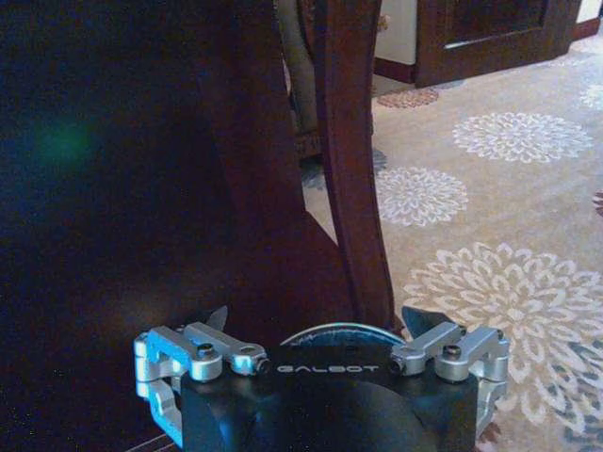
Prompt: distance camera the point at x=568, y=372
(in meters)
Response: approximately 0.623 meters

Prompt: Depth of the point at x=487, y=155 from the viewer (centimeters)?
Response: approximately 122.2 centimeters

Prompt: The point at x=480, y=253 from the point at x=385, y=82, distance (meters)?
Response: approximately 1.416 meters

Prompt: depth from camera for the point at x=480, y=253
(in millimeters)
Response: approximately 872 millimeters

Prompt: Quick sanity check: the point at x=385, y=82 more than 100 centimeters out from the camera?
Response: yes

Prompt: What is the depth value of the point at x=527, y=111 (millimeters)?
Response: approximately 1455 millimeters

